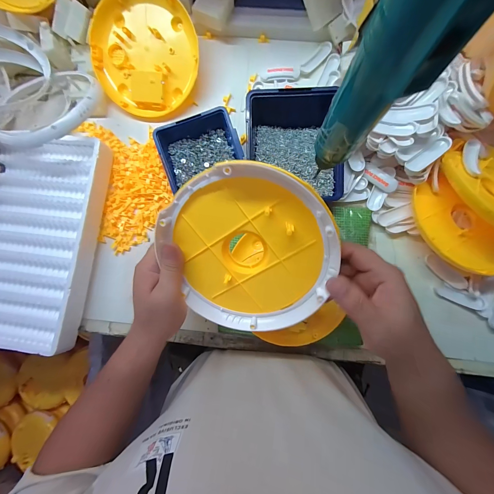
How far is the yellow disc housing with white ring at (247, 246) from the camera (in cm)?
25.4
